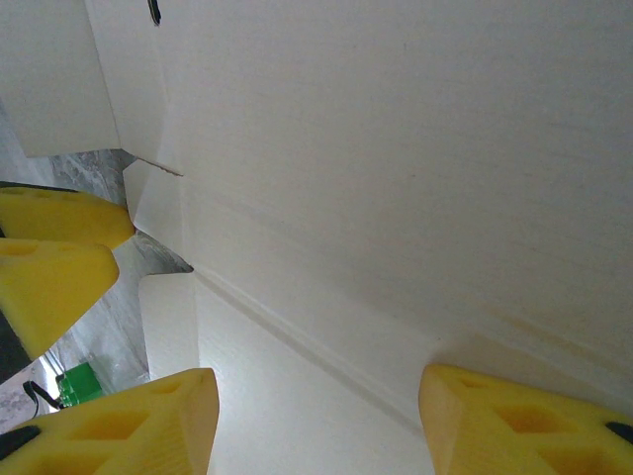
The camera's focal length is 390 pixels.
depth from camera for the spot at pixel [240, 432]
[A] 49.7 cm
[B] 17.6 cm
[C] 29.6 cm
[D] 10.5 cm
B
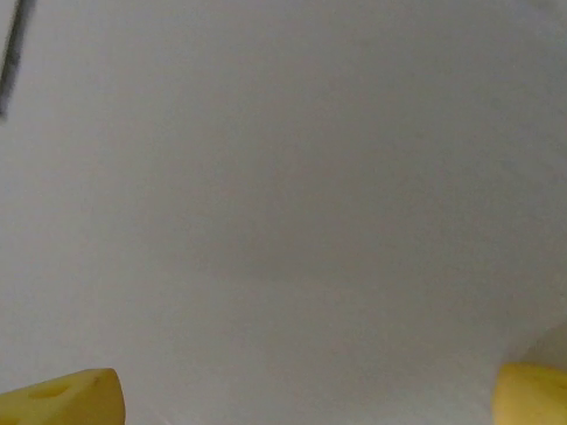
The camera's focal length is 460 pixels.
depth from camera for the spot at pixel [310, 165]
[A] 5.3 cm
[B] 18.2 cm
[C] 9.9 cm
C
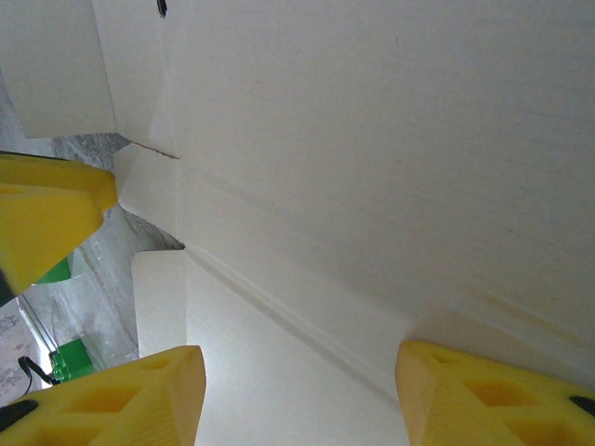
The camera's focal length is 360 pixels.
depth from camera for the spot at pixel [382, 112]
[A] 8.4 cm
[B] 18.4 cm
A
